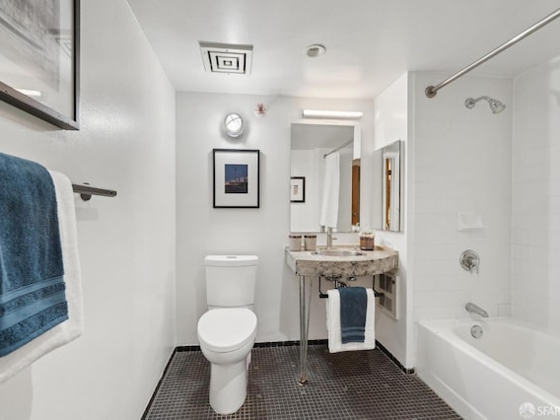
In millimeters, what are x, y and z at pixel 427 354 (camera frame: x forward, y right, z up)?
(2007, 1043, -1025)

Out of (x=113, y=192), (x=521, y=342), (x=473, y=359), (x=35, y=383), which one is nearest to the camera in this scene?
(x=35, y=383)

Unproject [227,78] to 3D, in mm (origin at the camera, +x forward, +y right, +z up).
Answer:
(2099, -405, 1005)

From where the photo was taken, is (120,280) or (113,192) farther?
(120,280)

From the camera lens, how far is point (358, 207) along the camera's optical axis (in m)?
2.56

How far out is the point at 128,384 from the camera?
1365 mm

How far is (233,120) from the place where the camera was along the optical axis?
235cm

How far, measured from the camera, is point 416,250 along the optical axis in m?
2.09

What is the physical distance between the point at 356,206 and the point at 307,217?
1.54 feet

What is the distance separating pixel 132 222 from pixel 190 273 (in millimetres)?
1051

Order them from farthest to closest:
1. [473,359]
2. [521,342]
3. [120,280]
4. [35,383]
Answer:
[521,342] > [473,359] > [120,280] > [35,383]

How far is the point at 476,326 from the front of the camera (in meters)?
2.06

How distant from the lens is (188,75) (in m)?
2.06

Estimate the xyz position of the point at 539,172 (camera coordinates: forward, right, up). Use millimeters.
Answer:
(2011, 1818, 267)

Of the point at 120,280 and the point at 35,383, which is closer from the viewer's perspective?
the point at 35,383

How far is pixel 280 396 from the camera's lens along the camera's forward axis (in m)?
1.80

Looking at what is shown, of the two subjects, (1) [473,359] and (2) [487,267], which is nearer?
(1) [473,359]

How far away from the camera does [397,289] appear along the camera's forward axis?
218cm

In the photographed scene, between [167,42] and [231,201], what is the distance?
1.22 meters

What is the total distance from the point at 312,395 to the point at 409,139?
1.90 meters

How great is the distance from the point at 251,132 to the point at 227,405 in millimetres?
2001

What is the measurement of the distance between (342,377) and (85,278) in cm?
185

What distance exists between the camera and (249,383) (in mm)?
1935
